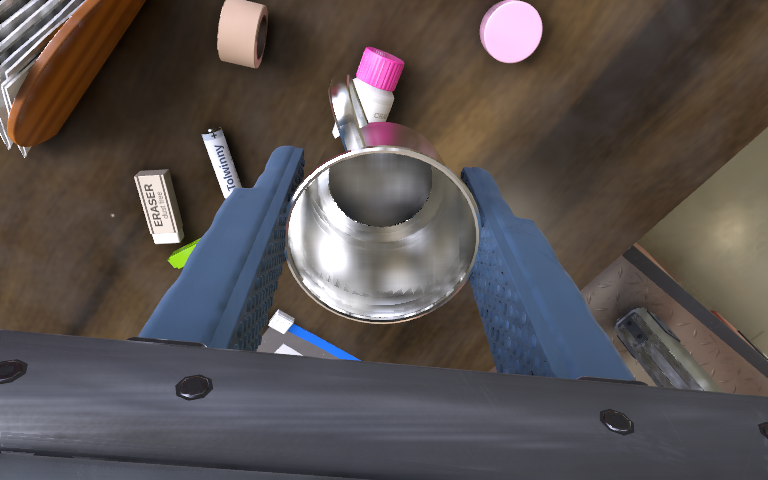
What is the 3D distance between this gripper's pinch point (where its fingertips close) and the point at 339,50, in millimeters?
180

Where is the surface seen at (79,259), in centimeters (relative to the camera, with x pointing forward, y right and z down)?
(42.0, -24.1, 1.5)

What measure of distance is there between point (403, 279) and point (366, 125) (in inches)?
2.25

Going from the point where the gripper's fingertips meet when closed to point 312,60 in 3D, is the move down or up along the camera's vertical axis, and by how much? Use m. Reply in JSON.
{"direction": "up", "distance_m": 0.099}

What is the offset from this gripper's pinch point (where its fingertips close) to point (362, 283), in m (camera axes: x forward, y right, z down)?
(-0.015, -0.006, 0.037)

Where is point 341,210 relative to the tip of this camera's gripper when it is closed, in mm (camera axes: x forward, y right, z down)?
(11, -16, 9)

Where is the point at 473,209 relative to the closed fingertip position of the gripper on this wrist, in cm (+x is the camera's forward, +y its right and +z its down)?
(-4.8, 2.8, 1.2)

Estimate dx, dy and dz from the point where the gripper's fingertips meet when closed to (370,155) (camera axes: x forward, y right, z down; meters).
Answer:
(0.000, -0.004, -0.012)

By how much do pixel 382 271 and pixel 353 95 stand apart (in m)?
0.07

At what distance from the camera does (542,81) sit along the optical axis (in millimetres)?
363

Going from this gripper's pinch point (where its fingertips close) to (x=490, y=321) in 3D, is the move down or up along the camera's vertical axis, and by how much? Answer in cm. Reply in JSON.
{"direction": "down", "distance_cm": 4.3}

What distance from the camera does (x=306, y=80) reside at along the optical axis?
36.0 cm

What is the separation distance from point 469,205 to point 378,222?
68 millimetres

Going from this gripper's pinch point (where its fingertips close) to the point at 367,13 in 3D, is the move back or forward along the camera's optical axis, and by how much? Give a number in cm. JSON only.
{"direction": "forward", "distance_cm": 13.4}

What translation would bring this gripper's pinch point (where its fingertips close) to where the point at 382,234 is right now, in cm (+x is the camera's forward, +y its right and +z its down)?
(1.3, 0.1, 1.9)

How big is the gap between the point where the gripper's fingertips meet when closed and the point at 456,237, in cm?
4.1

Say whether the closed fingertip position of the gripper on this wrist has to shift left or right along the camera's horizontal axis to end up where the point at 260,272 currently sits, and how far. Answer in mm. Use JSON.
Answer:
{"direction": "left", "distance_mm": 28}

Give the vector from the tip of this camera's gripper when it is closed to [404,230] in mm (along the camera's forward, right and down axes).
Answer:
(12, 10, 17)

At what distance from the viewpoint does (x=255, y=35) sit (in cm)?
31.2

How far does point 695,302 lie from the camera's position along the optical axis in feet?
2.46
